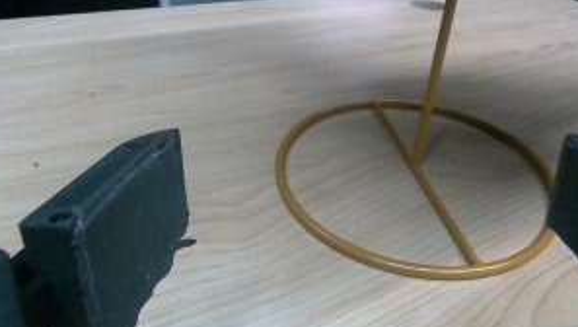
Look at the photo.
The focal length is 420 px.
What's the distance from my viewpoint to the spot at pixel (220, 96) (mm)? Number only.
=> 319
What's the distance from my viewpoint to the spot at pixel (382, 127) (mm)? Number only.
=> 284
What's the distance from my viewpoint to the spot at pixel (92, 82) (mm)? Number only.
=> 336
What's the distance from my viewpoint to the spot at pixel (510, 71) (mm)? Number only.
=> 366
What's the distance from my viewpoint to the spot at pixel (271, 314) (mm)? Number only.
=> 169
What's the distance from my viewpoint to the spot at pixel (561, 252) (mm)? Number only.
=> 191
